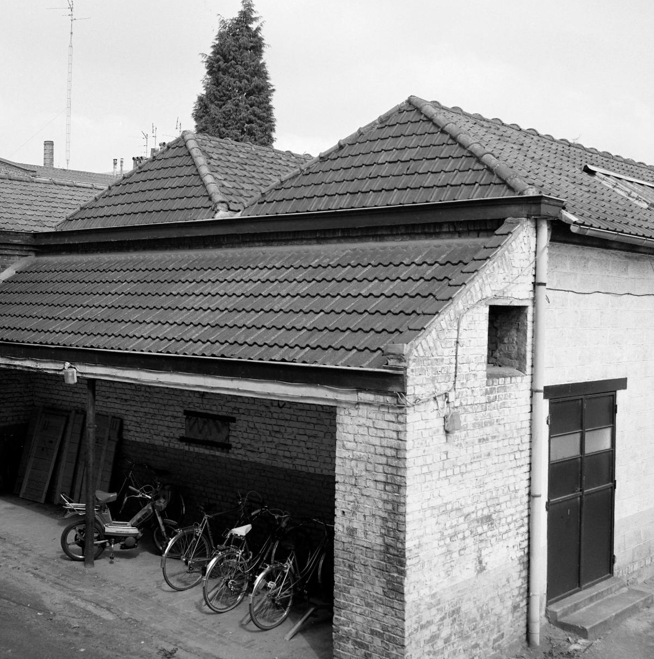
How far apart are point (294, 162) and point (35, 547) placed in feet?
24.6

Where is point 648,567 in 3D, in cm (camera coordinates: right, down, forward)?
(397, 292, 1071)

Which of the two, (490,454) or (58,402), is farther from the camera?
(58,402)

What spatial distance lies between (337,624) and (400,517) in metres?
1.29

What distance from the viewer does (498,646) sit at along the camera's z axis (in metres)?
8.13

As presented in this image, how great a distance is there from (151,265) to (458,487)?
603 centimetres

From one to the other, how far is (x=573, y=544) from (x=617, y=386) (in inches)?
73.7

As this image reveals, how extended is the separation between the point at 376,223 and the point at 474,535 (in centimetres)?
347

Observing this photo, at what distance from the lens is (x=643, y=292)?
10310mm

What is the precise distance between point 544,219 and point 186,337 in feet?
12.9

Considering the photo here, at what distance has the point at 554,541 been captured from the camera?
907cm

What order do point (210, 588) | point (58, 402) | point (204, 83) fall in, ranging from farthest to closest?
1. point (204, 83)
2. point (58, 402)
3. point (210, 588)

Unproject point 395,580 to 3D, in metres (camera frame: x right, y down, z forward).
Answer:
(0.56, 2.05, 7.05)

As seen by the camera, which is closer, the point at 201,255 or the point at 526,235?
the point at 526,235

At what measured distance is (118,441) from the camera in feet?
40.3

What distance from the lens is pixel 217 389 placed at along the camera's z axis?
333 inches

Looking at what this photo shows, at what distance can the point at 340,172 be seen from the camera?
1064cm

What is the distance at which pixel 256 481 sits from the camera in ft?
34.9

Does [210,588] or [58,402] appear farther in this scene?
[58,402]

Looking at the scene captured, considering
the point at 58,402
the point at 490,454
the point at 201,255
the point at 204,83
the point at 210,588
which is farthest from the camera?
the point at 204,83

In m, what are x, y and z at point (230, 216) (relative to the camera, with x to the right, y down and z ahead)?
(-1.29, -1.50, 11.15)

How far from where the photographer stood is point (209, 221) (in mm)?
10992

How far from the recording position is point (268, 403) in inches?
412
